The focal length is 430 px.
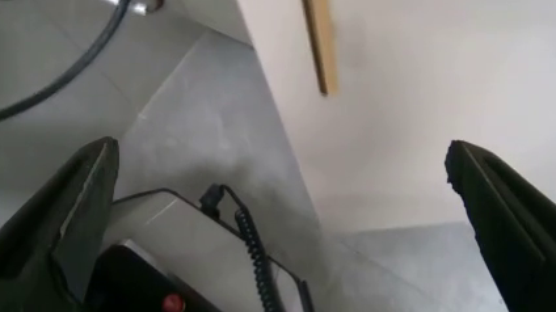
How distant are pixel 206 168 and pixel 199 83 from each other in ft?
0.66

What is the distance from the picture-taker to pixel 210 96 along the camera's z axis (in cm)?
92.6

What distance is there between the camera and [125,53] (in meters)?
0.91

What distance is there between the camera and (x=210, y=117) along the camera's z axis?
908mm

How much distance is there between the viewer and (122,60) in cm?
91.3

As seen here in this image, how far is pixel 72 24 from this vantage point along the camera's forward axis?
77.7cm

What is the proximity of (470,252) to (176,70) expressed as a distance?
0.69 meters

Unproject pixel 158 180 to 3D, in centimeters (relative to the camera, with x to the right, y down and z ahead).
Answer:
(-25.1, 5.0, 88.3)

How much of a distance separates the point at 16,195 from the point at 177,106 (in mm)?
382

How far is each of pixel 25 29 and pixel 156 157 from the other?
33.8 centimetres

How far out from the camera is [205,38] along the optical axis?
0.98 meters

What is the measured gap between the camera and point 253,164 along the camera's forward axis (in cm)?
84.8

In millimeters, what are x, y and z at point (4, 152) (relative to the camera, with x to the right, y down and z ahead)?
(-529, -7, 802)

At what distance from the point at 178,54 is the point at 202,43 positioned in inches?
2.36

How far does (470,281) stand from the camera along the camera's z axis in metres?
0.69

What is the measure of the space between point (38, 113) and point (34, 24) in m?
0.18

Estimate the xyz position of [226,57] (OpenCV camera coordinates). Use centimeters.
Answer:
(-11.6, -21.9, 95.2)

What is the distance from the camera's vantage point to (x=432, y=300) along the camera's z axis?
0.69 meters
